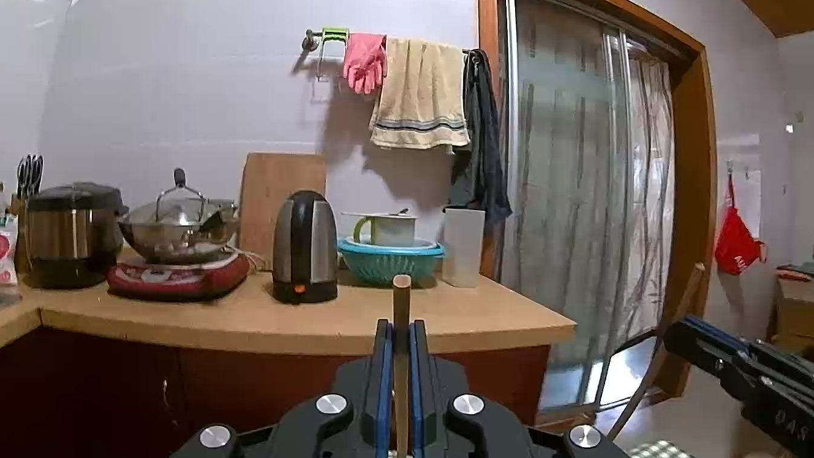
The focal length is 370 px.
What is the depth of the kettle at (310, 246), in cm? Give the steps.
Actual size ≈ 13.8 cm
Opposite edges: (272, 246), (336, 247)
Size in the image = √((336 − 272)² + (247 − 246)²) = 64 px
Depth = focal length × actual size ÷ size in the image = 370 × 13.8 ÷ 64 = 79.8 cm
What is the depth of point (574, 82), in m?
1.565
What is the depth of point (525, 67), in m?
1.509
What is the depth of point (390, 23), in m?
1.124
